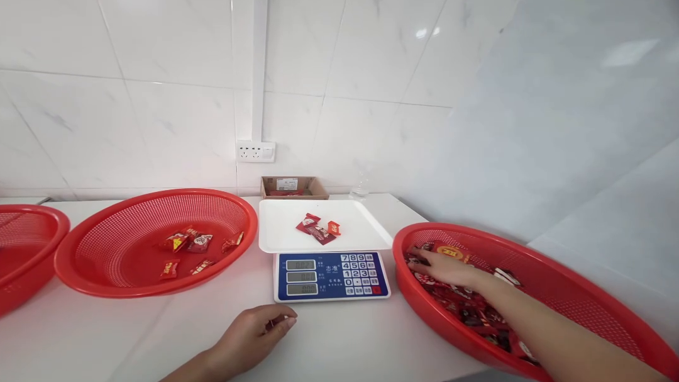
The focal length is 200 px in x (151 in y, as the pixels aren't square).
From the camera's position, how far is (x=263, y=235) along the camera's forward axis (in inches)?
16.03

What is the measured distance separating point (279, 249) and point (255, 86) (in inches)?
20.45

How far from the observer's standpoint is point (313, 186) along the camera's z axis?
2.428ft

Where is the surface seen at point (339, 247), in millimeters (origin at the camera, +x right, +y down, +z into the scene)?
(-3, 157, 440)

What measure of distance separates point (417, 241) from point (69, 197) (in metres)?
1.089

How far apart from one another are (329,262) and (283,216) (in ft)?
0.546

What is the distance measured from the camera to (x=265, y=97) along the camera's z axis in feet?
1.598

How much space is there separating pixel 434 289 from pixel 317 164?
0.514 m

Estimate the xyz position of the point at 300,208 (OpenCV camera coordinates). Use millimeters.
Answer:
(-106, 64, 533)

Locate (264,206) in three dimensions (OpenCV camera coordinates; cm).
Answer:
(-19.7, 5.5, 49.9)

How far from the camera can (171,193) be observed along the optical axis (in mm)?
376

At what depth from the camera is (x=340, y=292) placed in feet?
1.359

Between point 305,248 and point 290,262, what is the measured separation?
5.0 centimetres

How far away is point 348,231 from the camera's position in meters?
0.492

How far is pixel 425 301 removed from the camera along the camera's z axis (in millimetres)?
366

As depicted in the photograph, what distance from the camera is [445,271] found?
1.358 ft

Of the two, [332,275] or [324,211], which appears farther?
[324,211]

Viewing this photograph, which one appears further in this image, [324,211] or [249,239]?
[324,211]

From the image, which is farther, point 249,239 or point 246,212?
point 246,212

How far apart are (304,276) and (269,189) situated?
413 mm

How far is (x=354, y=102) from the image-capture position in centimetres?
60.4
